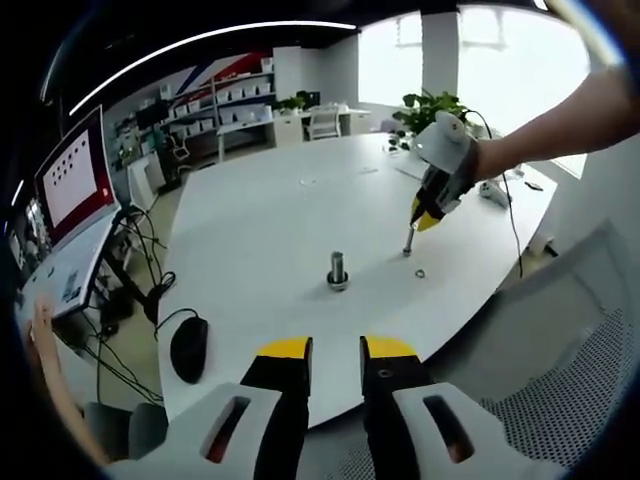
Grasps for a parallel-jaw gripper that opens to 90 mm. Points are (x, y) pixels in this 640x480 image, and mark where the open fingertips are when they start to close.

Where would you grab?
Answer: [[323, 264], [351, 277]]

